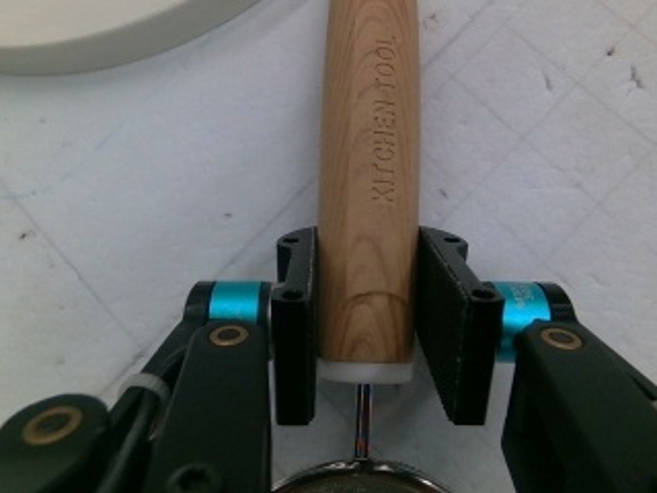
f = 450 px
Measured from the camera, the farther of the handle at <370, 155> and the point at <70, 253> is the point at <70, 253>.
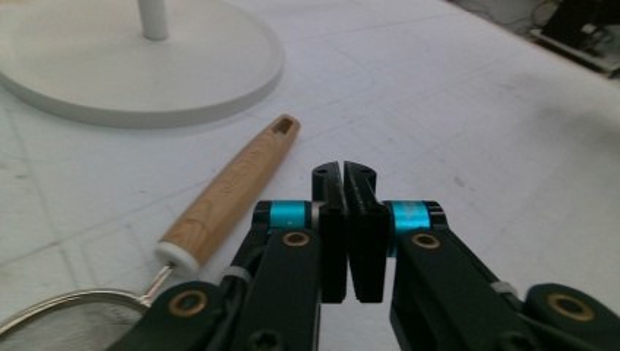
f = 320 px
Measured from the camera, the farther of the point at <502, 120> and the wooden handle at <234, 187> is the point at <502, 120>.
